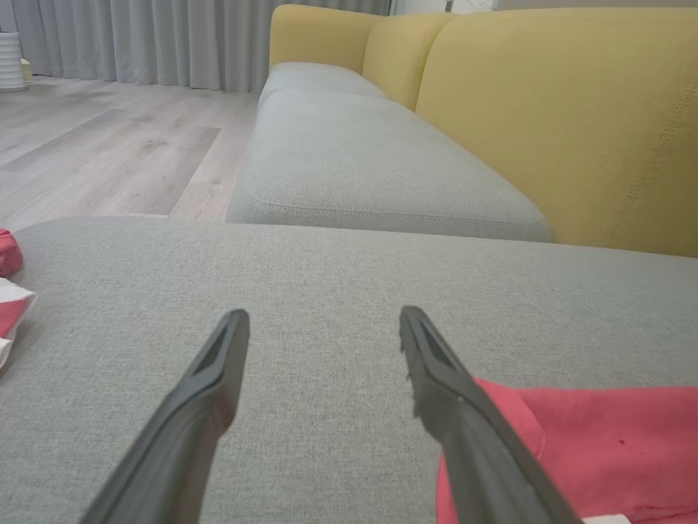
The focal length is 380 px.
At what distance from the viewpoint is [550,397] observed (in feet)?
0.72

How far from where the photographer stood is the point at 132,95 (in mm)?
2851

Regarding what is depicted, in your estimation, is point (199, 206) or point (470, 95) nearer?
point (470, 95)

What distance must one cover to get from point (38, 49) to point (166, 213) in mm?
3163

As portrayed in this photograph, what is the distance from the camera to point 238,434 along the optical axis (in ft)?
0.65

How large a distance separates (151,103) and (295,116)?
2194mm

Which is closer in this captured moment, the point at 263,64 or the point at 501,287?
the point at 501,287

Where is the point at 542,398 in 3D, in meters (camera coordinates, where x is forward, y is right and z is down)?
(0.218, 0.110, 0.078)

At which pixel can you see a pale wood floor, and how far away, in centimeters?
[16,145], 161.8 centimeters

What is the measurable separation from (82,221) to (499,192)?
65.5 cm

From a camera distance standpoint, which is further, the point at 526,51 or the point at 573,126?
the point at 526,51

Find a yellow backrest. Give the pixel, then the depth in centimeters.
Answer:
(604, 105), 66.9 centimeters

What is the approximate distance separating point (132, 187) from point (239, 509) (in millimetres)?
1478

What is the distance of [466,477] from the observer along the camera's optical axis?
69 mm

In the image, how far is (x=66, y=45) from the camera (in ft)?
10.12

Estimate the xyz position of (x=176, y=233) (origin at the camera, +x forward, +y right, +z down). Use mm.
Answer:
(402, -186, -31)

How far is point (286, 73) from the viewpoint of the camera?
6.495ft

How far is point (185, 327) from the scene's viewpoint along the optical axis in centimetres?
26.3

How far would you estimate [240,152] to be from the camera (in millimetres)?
1944
